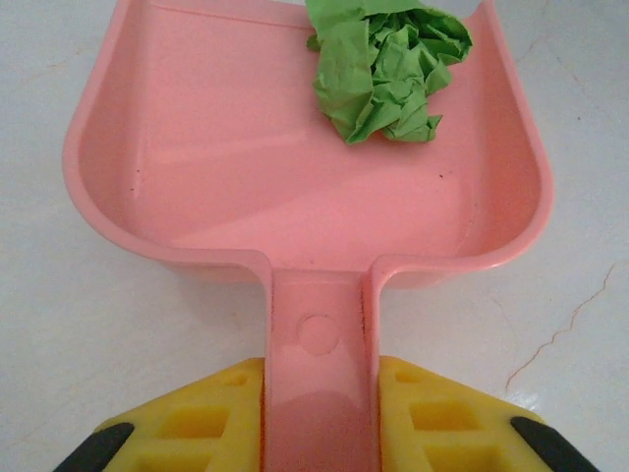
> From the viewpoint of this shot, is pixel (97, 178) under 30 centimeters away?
Yes.
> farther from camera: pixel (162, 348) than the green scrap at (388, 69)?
Yes.
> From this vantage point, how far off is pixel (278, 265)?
~13.0 centimeters.
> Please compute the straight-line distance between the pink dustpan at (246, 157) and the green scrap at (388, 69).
~6.0 centimeters.
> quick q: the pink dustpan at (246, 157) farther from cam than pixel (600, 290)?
No.
